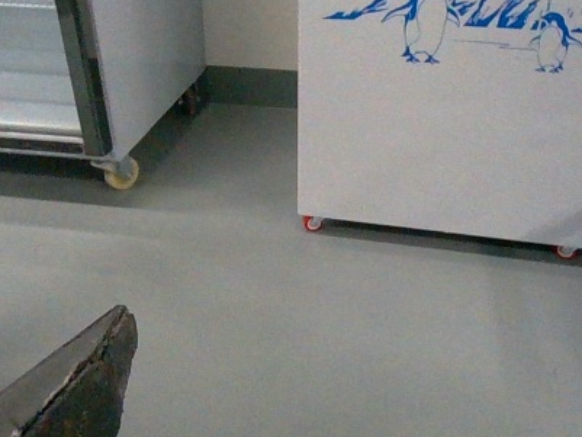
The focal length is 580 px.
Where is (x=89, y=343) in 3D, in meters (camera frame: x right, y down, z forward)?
(-0.030, 0.019, 0.087)

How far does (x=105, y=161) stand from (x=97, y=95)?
185 mm

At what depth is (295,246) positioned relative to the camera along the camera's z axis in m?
0.977

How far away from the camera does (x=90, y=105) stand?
928 millimetres

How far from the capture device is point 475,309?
0.836 metres

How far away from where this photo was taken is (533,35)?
73.0 cm

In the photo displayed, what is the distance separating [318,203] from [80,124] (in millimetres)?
408

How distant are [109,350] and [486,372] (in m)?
0.751

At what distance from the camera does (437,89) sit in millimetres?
798

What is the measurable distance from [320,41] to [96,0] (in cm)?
34.5

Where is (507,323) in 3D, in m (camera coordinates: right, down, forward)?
(0.308, 0.149, 0.814)

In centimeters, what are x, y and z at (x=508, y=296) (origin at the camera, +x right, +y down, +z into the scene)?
(32.8, 11.8, 86.0)

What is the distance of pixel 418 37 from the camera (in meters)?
0.767

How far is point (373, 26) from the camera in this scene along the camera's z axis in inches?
30.46

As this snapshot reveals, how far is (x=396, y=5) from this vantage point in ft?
2.466

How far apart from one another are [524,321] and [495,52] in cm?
37.8

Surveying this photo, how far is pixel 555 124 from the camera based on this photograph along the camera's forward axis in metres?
0.785

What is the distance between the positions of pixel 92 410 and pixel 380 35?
76.0 cm
